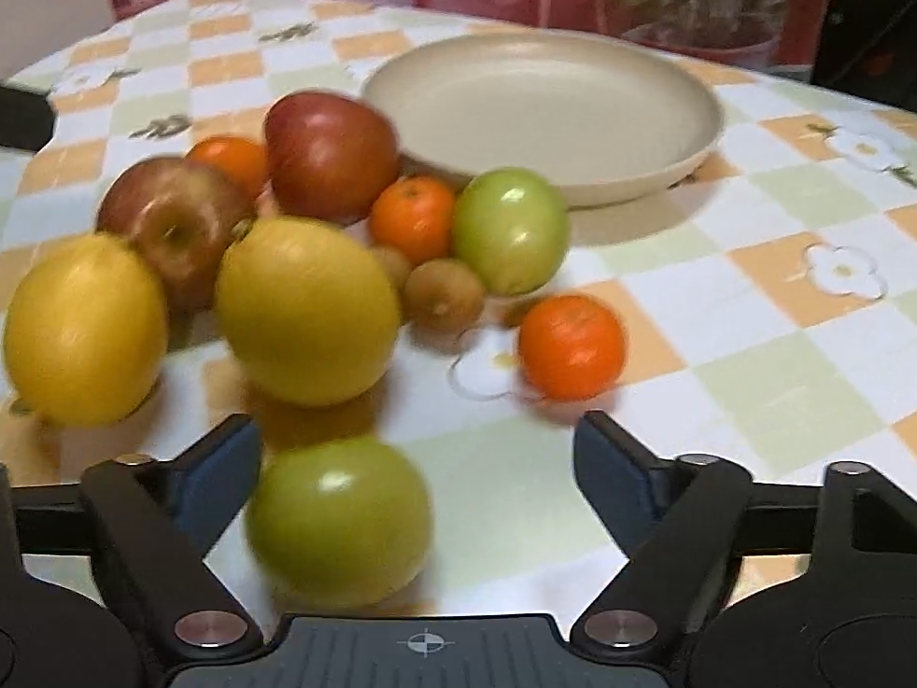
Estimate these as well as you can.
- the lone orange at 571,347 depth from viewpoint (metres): 0.217
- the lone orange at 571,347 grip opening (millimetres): 37
